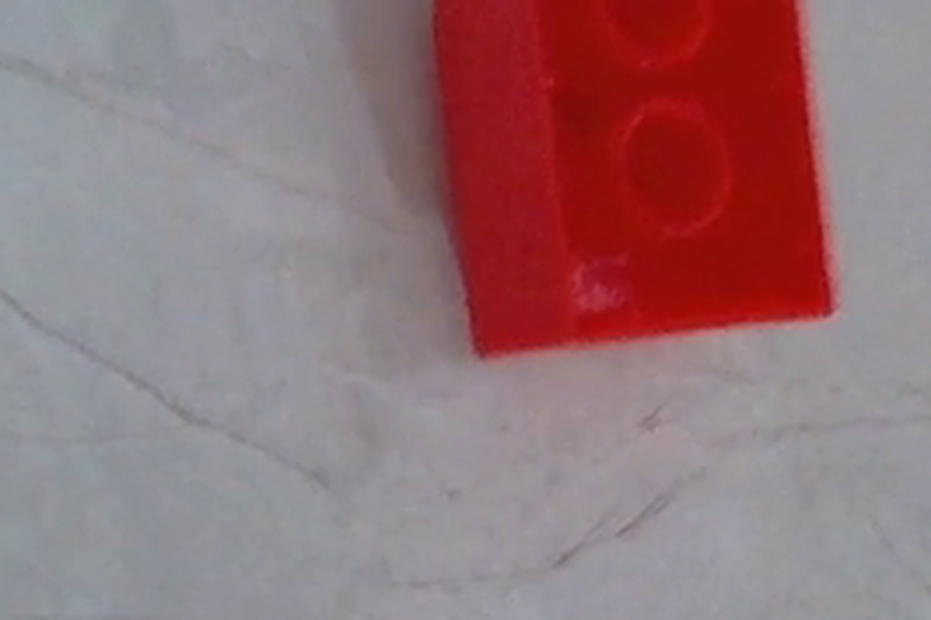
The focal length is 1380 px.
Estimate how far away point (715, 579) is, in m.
0.158
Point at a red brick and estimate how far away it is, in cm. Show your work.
Pixel: (628, 78)
Edges: (435, 90), (804, 49)
Size in pixels = sqrt((804 - 435)^2 + (90 - 49)^2) = 371 px
True size: about 3.6 cm
Depth = focal length * true size / size in pixels = 1380 * 3.6 / 371 = 13.4 cm
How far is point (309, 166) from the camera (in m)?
0.135
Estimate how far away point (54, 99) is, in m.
0.123
